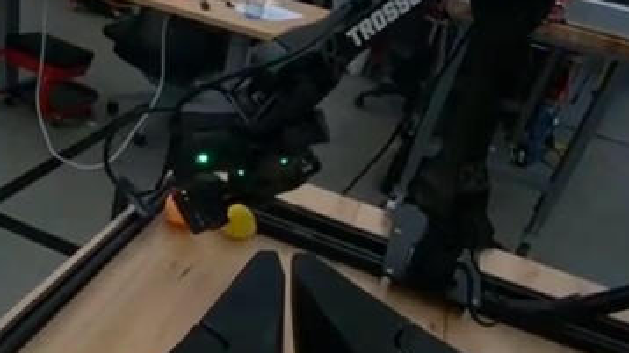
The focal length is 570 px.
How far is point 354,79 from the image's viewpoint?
4.251 metres

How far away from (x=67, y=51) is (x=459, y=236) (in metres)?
2.488

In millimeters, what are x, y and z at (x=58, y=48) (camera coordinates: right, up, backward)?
(-1255, 632, -2654)

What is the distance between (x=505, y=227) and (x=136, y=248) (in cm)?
238.3

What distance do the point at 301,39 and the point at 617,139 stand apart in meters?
4.446

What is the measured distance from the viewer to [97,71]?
331.6 cm

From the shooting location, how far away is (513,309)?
736mm

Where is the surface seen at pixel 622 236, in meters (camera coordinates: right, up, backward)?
(1.500, -0.297, -3.022)

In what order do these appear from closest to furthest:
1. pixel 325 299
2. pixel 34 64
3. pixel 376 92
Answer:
1. pixel 325 299
2. pixel 34 64
3. pixel 376 92

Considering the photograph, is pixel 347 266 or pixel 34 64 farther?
pixel 34 64

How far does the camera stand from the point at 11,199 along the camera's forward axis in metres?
2.046

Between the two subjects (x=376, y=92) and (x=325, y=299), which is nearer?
(x=325, y=299)

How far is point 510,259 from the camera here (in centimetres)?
87.6

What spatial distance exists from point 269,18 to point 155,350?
6.036 ft

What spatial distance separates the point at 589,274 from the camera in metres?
2.580

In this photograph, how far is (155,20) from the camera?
259.3 cm

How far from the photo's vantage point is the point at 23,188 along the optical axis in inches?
83.70

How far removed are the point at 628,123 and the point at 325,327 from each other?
17.667 ft

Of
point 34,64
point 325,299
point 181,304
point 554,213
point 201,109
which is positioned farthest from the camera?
point 554,213

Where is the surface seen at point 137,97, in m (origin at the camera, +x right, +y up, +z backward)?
(-1.007, 0.450, -3.135)

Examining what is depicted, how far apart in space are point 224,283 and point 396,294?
219 mm

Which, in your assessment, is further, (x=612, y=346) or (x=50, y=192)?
(x=50, y=192)

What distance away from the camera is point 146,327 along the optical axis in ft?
1.853
